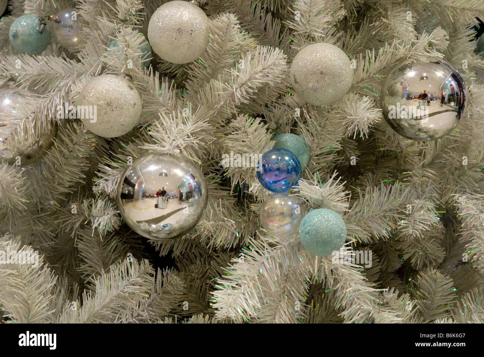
<question>What depth does the camera see the silver mirrored bauble at (162,194) at?
(A) 372.5 cm
(B) 192.7 cm
(C) 99.7 cm</question>
<answer>(C) 99.7 cm</answer>
<question>Please compute the straight-line distance between the blue glitter bauble at (322,231) and point (268,170).
(A) 14.4 cm
(B) 7.6 cm
(C) 27.3 cm
(D) 4.0 cm</question>
<answer>(A) 14.4 cm</answer>
<question>From where this photo was taken, how far away is the white glitter bauble at (321,74)?
(A) 56.4 cm
(B) 104.7 cm</question>
<answer>(B) 104.7 cm</answer>
<question>Find the real distance, not the image one, between the purple and blue ornament at (279,170) and the white glitter bauble at (321,74).
(A) 3.9 cm
(B) 8.1 cm
(C) 16.7 cm
(D) 1.9 cm</question>
<answer>(C) 16.7 cm</answer>
<question>How far does the blue glitter bauble at (322,231) lie from the point of view of this shot?
(A) 34.9 cm
(B) 58.5 cm
(C) 20.9 cm
(D) 97.9 cm</question>
<answer>(D) 97.9 cm</answer>
<question>If you stretched a string from point (348,116) straight to the silver mirrored bauble at (162,194), how long would it be?
(A) 11.6 cm
(B) 32.7 cm
(C) 19.5 cm
(D) 6.9 cm</question>
<answer>(B) 32.7 cm</answer>
<question>What's the range from the camera to the purple and blue ornament at (279,170)?
(A) 105.3 cm
(B) 53.1 cm</question>
<answer>(A) 105.3 cm</answer>
